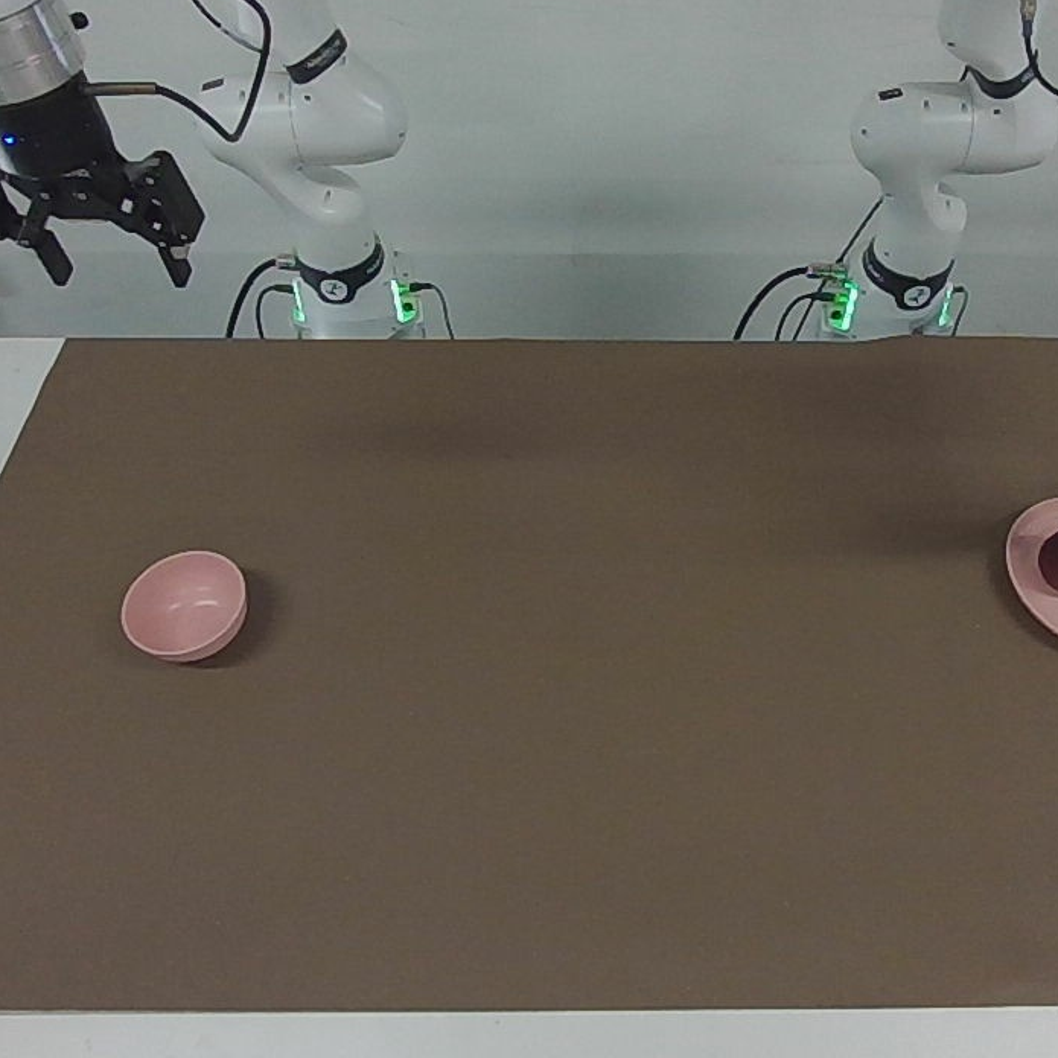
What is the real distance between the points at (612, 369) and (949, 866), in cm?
69.4
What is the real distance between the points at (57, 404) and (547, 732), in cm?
76.1
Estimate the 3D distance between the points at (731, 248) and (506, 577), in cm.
115.5
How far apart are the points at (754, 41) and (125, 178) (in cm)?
123.4
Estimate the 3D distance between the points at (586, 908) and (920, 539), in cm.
54.5
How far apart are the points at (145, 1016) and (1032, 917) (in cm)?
76.1
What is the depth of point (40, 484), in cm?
108.7
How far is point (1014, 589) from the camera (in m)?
1.003
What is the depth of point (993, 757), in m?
0.906
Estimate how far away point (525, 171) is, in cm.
176.7
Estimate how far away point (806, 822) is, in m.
0.870
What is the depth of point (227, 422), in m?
1.147
